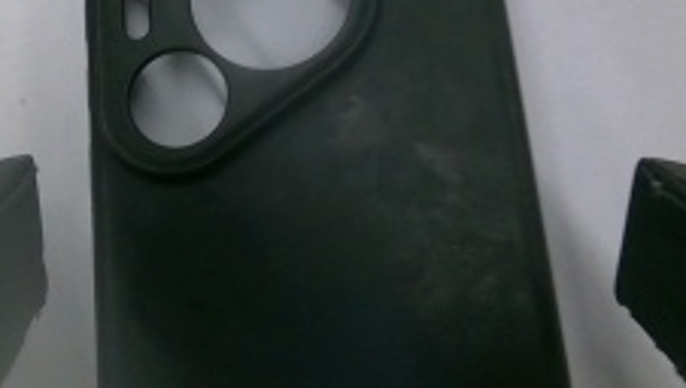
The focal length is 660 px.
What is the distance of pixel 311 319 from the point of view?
0.362ft

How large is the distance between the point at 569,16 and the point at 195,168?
7.7 centimetres

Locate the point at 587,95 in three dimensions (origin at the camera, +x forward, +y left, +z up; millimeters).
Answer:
(128, -45, 19)

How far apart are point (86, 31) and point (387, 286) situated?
0.07 meters

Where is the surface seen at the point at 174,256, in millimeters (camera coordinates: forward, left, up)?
(111, 29, -11)

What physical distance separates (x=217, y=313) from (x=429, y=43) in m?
0.06

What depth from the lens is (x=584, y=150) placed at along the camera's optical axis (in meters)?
0.13

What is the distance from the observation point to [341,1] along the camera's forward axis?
12.9 centimetres

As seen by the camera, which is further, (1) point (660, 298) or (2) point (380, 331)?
(2) point (380, 331)

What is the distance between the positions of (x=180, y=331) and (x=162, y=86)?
47mm

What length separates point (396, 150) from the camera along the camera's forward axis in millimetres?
114

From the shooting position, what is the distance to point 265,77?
114mm

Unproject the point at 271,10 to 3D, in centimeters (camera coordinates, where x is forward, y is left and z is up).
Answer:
(12.9, 1.4, 3.7)

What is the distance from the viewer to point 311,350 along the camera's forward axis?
0.11 meters

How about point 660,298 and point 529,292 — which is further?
point 529,292

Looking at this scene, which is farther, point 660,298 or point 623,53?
point 623,53

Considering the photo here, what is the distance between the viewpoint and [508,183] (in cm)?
11.3

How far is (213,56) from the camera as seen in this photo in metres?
0.12

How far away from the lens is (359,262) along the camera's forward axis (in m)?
0.11

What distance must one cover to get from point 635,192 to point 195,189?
0.219ft
